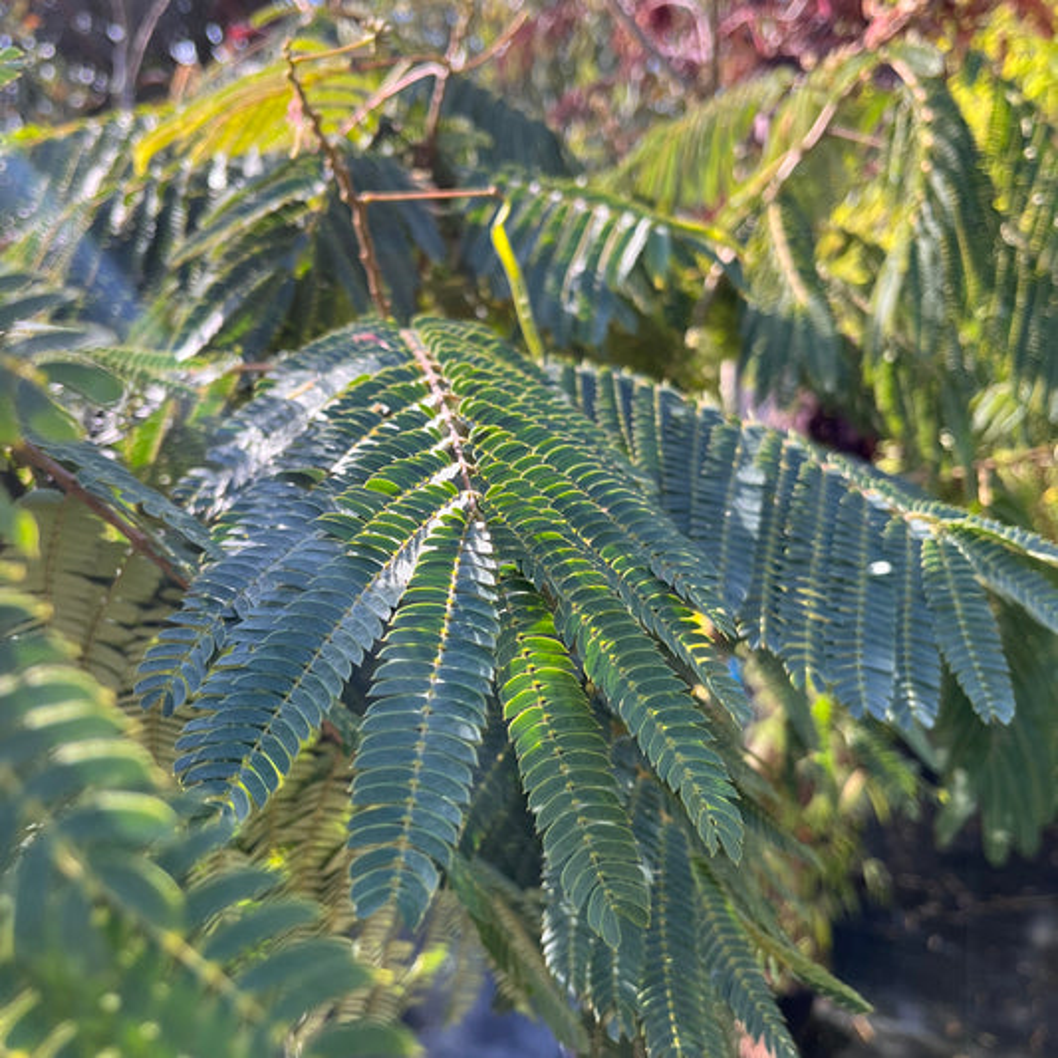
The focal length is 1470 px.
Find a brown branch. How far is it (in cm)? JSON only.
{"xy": [342, 189], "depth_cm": 56.2}
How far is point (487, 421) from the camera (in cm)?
45.9
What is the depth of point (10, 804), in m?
0.297
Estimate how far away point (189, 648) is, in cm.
41.8
